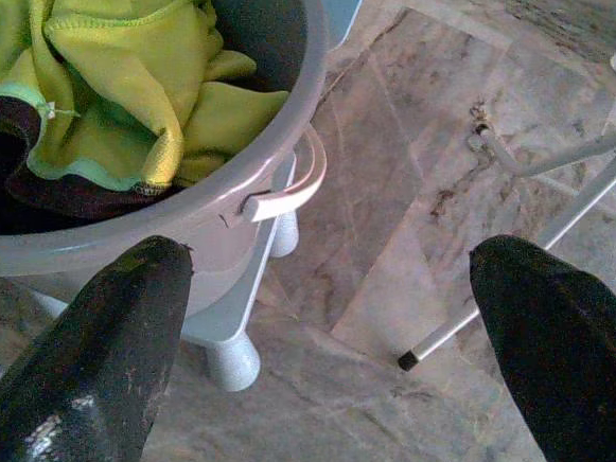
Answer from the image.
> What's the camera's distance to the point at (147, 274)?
Its depth is about 0.078 m.
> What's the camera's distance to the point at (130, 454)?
Its depth is about 0.071 m.
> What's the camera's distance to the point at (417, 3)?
Its depth is about 1.227 m.
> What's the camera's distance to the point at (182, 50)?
Its depth is about 0.259 m.
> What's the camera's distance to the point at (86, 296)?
Its depth is about 0.069 m.
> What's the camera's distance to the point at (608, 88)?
Its depth is about 1.172 m.
